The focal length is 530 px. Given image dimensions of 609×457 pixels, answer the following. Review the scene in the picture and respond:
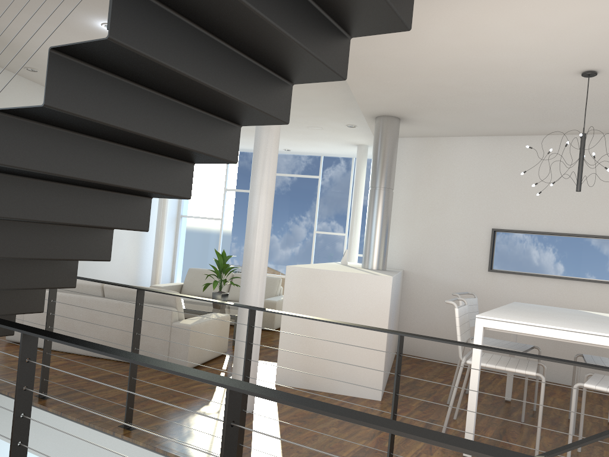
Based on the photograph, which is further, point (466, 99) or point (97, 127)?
point (466, 99)

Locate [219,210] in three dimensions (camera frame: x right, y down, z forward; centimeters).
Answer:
(-140, -52, 862)

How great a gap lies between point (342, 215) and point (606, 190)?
13.6 ft

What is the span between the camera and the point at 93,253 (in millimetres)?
2568

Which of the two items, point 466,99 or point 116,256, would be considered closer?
point 466,99

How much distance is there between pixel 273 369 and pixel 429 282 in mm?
1934

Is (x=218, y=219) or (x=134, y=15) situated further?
(x=218, y=219)

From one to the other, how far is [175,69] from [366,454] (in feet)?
6.55

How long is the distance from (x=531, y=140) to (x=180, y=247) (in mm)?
5794

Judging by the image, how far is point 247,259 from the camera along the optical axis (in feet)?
10.0

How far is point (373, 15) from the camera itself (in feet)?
6.05

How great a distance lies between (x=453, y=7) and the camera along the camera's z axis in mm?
2517

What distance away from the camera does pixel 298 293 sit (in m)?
3.71

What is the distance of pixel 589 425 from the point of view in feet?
11.4

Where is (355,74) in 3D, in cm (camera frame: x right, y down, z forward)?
(35, -115, 362)

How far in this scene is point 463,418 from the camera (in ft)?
11.0

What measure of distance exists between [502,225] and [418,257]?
0.86 metres

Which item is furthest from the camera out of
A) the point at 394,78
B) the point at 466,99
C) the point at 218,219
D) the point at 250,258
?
the point at 218,219

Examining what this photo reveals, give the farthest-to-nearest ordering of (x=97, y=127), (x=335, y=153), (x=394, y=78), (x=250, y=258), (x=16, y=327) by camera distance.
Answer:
1. (x=335, y=153)
2. (x=394, y=78)
3. (x=250, y=258)
4. (x=97, y=127)
5. (x=16, y=327)

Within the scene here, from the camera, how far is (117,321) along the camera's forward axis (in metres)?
3.97

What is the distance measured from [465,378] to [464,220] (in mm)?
2165

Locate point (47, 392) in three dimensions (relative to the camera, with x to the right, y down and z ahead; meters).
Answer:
(-1.47, 0.86, 3.02)

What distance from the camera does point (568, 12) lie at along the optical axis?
246 cm
